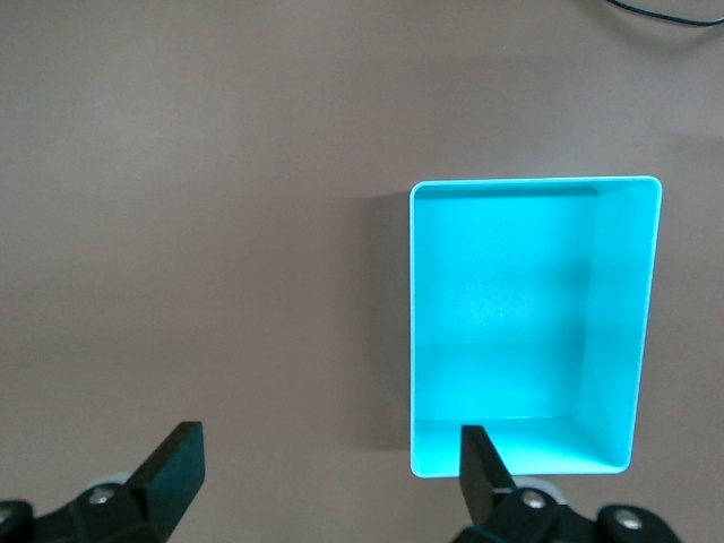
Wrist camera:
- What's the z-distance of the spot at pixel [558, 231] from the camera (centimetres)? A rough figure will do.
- ~52 centimetres
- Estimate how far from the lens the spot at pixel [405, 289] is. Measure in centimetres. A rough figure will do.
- ~54 centimetres
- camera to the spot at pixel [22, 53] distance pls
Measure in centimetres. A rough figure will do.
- ~48 centimetres
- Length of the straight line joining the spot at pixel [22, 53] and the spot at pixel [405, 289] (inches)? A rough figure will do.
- ~20 inches
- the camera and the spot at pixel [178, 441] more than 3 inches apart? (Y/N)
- Y
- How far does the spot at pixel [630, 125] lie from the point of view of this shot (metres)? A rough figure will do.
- ~0.49 metres
